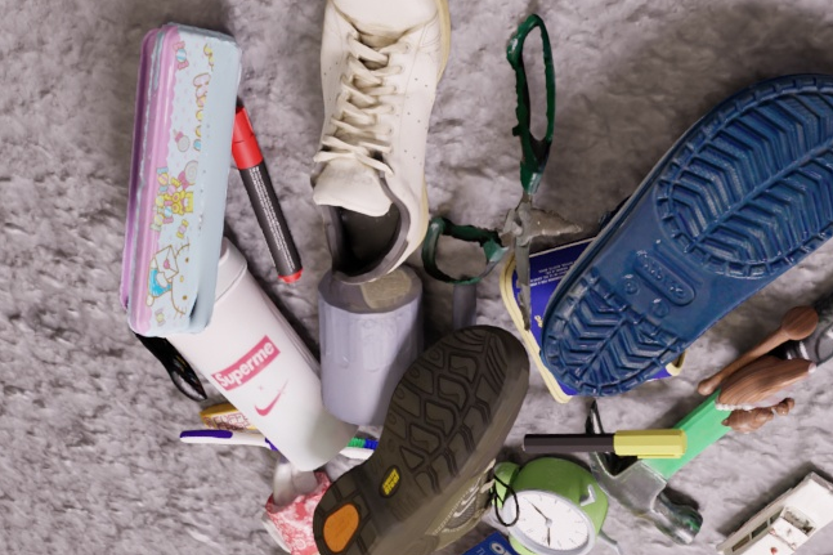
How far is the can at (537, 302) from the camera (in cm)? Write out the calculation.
Edge pixels: (548, 248), (651, 380)
Real size across the view ~ 11.9 cm
Apparent size = sqrt((651 - 548)**2 + (380 - 248)**2) = 167 px
Focal length ~ 1180 px
Depth = focal length * real size / apparent size = 1180 * 11.9 / 167 = 84.1 cm
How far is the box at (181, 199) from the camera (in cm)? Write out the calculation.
Edge pixels: (195, 27), (162, 337)
Real size across the view ~ 21.9 cm
Apparent size = sqrt((195 - 162)**2 + (337 - 27)**2) = 312 px
Depth = focal length * real size / apparent size = 1180 * 21.9 / 312 = 82.8 cm
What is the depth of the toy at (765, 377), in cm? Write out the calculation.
Edge pixels: (703, 396), (812, 307)
Real size across the view ~ 9.4 cm
Apparent size = sqrt((812 - 703)**2 + (396 - 307)**2) = 141 px
Depth = focal length * real size / apparent size = 1180 * 9.4 / 141 = 78.7 cm
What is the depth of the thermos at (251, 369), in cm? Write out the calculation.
Edge pixels: (221, 245), (354, 437)
Real size across the view ~ 19.0 cm
Apparent size = sqrt((354 - 221)**2 + (437 - 245)**2) = 234 px
Depth = focal length * real size / apparent size = 1180 * 19.0 / 234 = 95.8 cm
